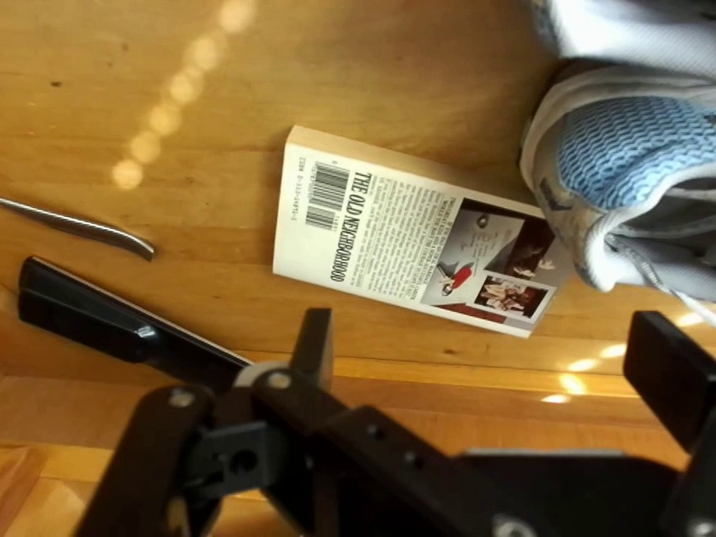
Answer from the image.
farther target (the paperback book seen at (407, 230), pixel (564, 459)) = the paperback book seen at (407, 230)
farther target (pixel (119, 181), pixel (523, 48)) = pixel (119, 181)
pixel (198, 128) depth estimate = 12.5 inches
